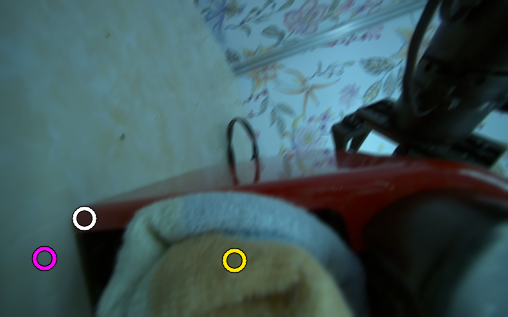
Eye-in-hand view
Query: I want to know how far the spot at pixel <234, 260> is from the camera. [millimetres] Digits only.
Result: 46
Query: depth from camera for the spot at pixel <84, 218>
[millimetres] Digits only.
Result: 90
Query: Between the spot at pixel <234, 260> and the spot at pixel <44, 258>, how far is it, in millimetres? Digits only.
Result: 97
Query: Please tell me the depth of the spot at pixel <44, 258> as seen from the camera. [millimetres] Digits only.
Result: 81
